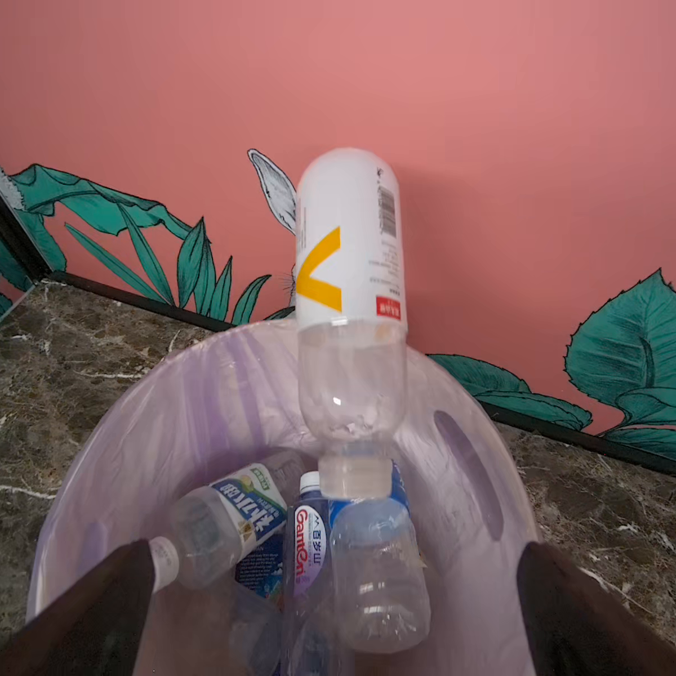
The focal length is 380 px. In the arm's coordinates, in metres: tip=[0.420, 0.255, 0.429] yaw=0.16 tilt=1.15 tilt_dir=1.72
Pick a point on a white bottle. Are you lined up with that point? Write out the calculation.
White bottle: pixel (226, 517)
Going straight down, the gripper lands at: (316, 652)
Offset right in the image ≈ -0.075 m
Offset up in the image ≈ 0.074 m
Image right, in the arm's axes = (cos(yaw), sin(yaw)) = (cos(0.16), sin(0.16)) = (0.987, 0.159)
Image up, in the arm's axes = (-sin(yaw), cos(yaw)) = (-0.159, 0.987)
Move = offset right · image right + offset up · image up = -0.075 · (0.987, 0.159) + 0.074 · (-0.159, 0.987) = (-0.086, 0.061) m
Goal = tip + move = (0.420, 0.255) + (-0.086, 0.061) = (0.334, 0.316) m
Length of the move = √((-0.086)² + 0.061²) = 0.105 m
Lined up (within 0.02 m)? 0.105 ≥ 0.02, so no
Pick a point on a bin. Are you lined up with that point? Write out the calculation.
Bin: pixel (203, 416)
Going straight down, the gripper lands at: (316, 652)
Offset right in the image ≈ -0.093 m
Offset up in the image ≈ 0.129 m
Image right, in the arm's axes = (cos(yaw), sin(yaw)) = (cos(0.16), sin(0.16)) = (0.987, 0.159)
Image up, in the arm's axes = (-sin(yaw), cos(yaw)) = (-0.159, 0.987)
Move = offset right · image right + offset up · image up = -0.093 · (0.987, 0.159) + 0.129 · (-0.159, 0.987) = (-0.112, 0.113) m
Goal = tip + move = (0.420, 0.255) + (-0.112, 0.113) = (0.308, 0.368) m
Length of the move = √((-0.112)² + 0.113²) = 0.159 m
Lined up (within 0.02 m)? 0.159 ≥ 0.02, so no
